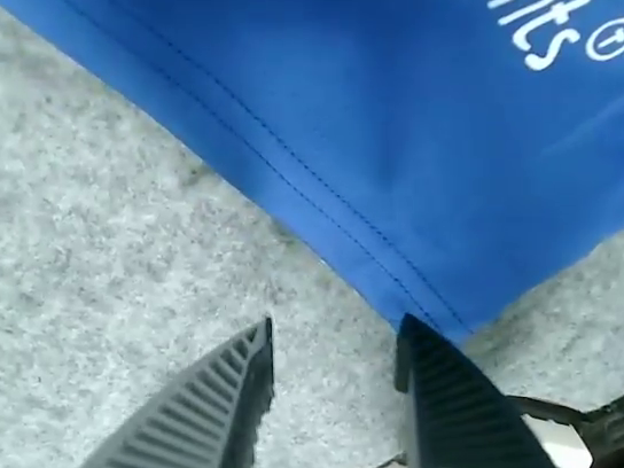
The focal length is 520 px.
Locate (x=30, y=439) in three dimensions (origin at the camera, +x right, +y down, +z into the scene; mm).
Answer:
(-106, 77, 194)

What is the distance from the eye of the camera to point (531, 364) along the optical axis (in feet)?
0.690

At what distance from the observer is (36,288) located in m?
0.157

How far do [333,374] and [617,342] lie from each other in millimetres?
117

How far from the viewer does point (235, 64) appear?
124 mm

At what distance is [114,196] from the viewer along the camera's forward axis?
0.141 metres

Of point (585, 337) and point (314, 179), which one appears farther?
point (585, 337)

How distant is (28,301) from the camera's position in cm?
16.0

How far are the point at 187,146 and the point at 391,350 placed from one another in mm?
104

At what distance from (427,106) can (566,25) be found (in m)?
0.037

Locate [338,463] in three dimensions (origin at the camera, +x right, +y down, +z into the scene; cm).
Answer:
(1.2, 9.9, 22.4)

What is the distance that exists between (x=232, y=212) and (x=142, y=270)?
0.111 feet

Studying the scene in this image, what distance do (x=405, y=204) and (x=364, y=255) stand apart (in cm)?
2.0

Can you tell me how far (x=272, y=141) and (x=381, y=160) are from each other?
0.031 meters

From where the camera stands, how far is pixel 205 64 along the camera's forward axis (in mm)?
123

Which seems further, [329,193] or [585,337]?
[585,337]

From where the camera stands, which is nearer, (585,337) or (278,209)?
(278,209)

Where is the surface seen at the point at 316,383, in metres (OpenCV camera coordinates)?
(0.002, 0.056, 0.196)

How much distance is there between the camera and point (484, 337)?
199 millimetres

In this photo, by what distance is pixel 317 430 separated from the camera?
211 millimetres

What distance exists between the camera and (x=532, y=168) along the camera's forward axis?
155 mm
